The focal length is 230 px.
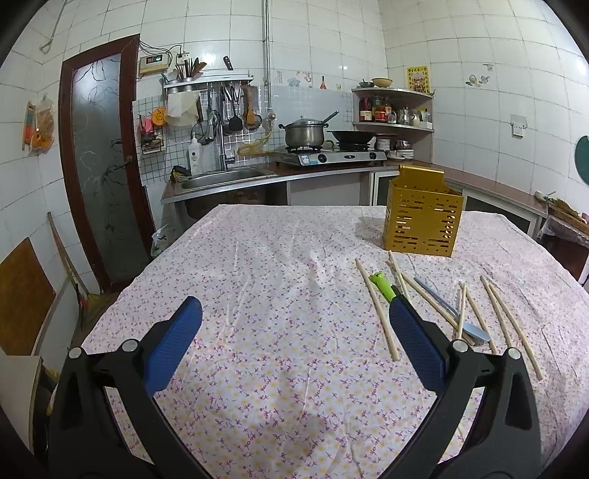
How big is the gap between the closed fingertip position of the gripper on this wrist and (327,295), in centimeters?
20.3

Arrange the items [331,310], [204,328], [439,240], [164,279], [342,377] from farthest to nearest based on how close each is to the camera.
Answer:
1. [439,240]
2. [164,279]
3. [331,310]
4. [204,328]
5. [342,377]

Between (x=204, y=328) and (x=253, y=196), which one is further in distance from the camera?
(x=253, y=196)

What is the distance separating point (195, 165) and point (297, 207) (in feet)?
3.231

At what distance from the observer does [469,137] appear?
4.326 ft

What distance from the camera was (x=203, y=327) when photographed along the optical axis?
0.263 meters

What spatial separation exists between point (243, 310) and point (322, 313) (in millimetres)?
107

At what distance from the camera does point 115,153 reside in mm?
1094

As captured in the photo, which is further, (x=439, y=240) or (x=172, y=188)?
(x=172, y=188)

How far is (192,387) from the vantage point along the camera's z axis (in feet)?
0.590

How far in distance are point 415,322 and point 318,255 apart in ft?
1.103

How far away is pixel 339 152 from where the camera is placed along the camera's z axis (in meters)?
1.296

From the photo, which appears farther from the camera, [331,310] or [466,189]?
[466,189]

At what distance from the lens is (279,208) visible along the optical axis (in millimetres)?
666

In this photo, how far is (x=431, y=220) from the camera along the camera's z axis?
0.380 m

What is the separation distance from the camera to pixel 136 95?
99.3 cm

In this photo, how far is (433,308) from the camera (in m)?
0.275

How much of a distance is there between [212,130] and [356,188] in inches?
37.83

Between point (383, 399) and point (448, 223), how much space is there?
0.348 m

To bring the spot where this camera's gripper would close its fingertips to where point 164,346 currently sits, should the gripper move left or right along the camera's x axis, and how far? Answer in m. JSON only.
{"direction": "left", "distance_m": 0.049}

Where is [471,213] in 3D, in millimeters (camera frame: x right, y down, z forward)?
(607, -73, 603)

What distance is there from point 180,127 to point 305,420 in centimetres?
158.5

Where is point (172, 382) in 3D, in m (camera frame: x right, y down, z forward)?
(-0.131, 0.159, 0.181)

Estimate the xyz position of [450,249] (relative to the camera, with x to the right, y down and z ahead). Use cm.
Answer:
(32.2, 2.9, 38.8)

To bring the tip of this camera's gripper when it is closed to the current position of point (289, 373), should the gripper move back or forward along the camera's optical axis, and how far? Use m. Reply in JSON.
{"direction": "forward", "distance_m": 0.076}

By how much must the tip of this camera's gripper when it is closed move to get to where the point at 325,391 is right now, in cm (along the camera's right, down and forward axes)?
(3.1, 11.9, 5.4)

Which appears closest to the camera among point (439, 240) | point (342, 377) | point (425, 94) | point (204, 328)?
point (342, 377)
